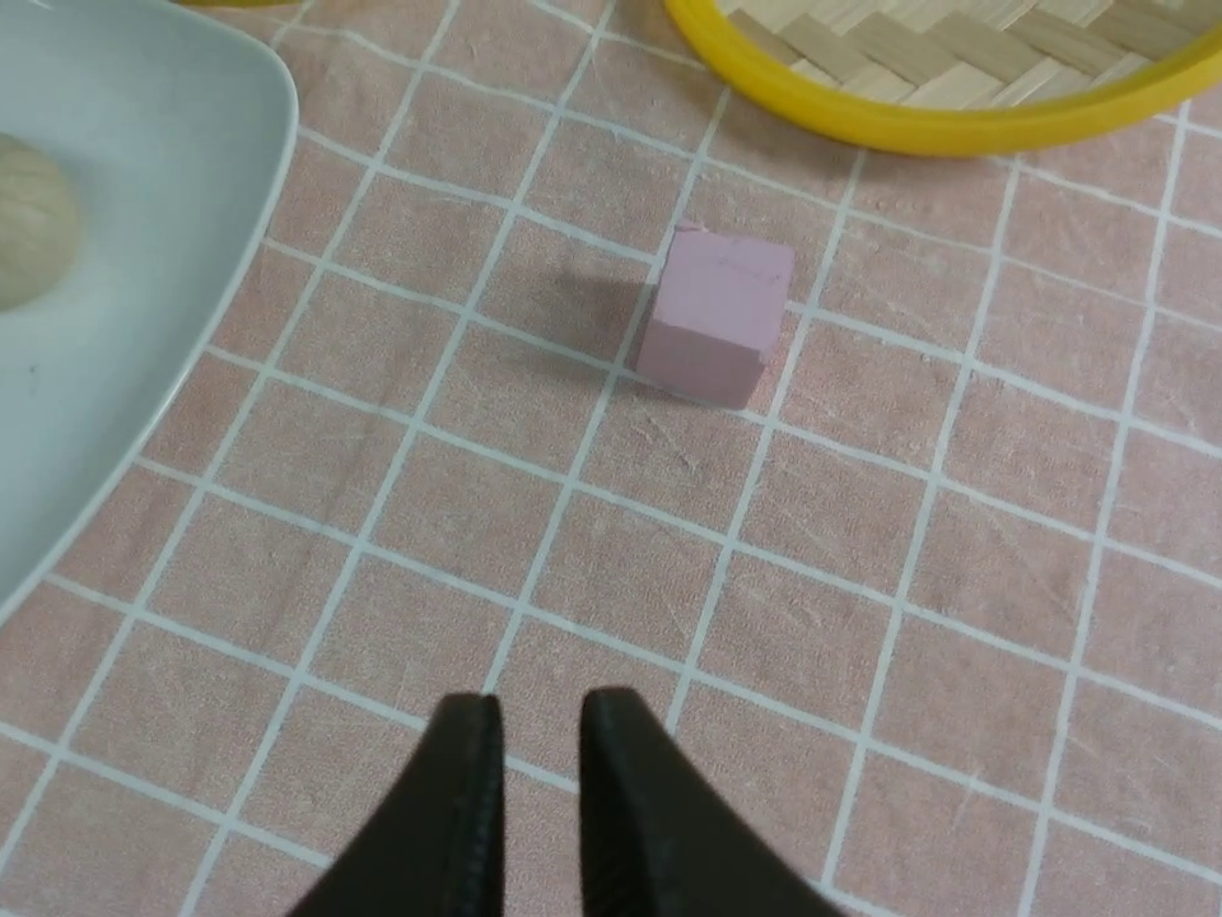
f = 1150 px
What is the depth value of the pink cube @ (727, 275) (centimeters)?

Approximately 31.6 cm.

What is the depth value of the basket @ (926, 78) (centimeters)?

Approximately 37.1 cm.

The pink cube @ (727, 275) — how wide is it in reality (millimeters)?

The pink cube @ (727, 275): about 34 mm.

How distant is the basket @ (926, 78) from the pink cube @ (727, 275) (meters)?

It comes to 0.118 m.

